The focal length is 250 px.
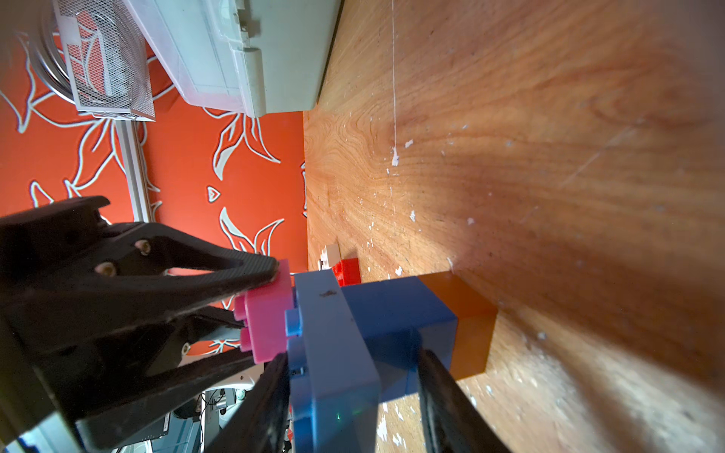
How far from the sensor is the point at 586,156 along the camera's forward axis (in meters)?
0.070

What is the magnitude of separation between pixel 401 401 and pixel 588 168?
19.0 centimetres

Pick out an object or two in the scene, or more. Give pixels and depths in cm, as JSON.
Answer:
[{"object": "brown brick", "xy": [471, 325], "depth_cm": 10.0}, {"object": "light blue brick", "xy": [333, 353], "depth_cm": 7.6}, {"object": "dark blue brick", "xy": [392, 313], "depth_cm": 9.9}]

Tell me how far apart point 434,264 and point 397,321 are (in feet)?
0.185

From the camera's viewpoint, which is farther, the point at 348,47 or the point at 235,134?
the point at 235,134

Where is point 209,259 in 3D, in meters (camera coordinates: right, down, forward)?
(-0.086, 0.021, 0.150)

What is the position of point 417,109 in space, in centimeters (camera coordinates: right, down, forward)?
(3.7, -6.2, 15.1)

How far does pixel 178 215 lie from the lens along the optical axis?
69.2cm

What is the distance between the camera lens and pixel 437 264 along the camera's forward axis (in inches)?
5.50

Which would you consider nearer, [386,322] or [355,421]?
[355,421]

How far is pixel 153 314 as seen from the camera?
11.5 cm

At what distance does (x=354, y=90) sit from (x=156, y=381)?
0.261m

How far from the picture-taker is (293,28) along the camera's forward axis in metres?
0.283

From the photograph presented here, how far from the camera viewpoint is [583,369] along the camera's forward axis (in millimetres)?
74

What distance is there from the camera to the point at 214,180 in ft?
2.279

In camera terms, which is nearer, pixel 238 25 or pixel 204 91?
pixel 238 25

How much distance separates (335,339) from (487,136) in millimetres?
93

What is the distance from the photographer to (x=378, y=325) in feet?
0.306
